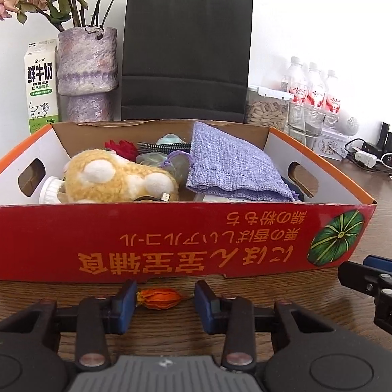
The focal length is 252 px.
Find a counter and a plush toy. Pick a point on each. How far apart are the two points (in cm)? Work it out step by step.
Counter: pixel (0, 302), depth ~ 15.5 cm
Plush toy: pixel (115, 181), depth ~ 20.2 cm
Gap across the image ~ 12.8 cm
Depth gap = 20.2 - 15.5 = 4.7 cm
Total distance = sqrt(gap across the image**2 + depth gap**2) = sqrt(12.8**2 + 4.7**2) = 13.6 cm
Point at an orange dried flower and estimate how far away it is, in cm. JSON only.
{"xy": [159, 298], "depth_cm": 15.7}
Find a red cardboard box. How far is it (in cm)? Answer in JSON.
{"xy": [134, 248], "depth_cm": 15.8}
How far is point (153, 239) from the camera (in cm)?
15.4
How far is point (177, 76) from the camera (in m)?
0.443
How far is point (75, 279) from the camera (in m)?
0.173
